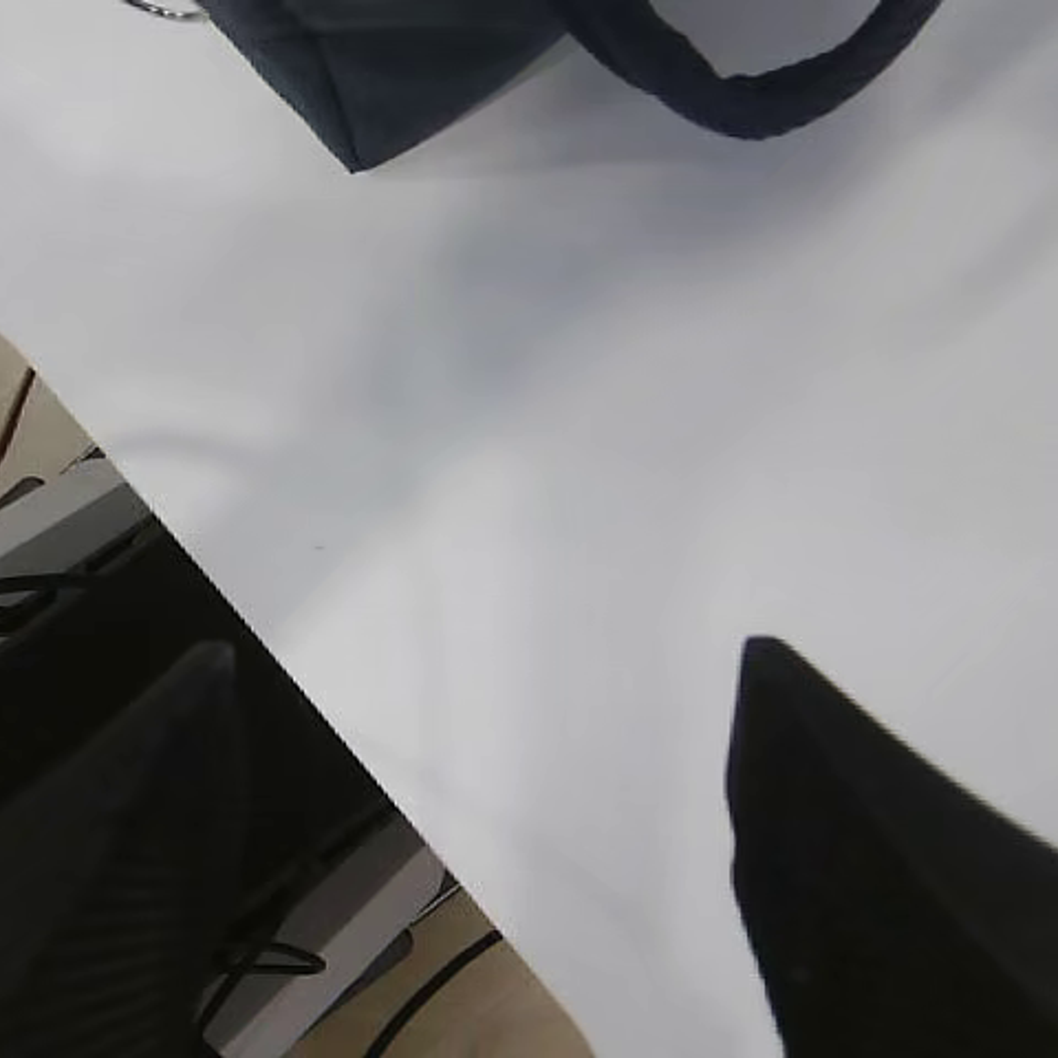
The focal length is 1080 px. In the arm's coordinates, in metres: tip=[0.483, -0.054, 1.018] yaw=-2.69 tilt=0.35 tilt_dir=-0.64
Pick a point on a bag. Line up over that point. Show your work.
Bag: pixel (441, 65)
Spot straight below the gripper: (585, 478)
Offset right in the picture ~ -0.034 m
Offset up in the picture ~ 0.112 m
Picture right, in the arm's axes = (cos(yaw), sin(yaw)) = (cos(-2.69), sin(-2.69)) = (-0.900, -0.436)
Picture up, in the arm's axes = (-sin(yaw), cos(yaw)) = (0.436, -0.900)
Move = offset right * picture right + offset up * picture up = -0.034 * (-0.900, -0.436) + 0.112 * (0.436, -0.900) = (0.079, -0.086) m
Goal = tip + move = (0.483, -0.054) + (0.079, -0.086) = (0.562, -0.140) m
Distance to move = sqrt(0.079**2 + (-0.086)**2) = 0.117 m
Lined up before moving (within 0.02 m)? 0.117 >= 0.02, so no
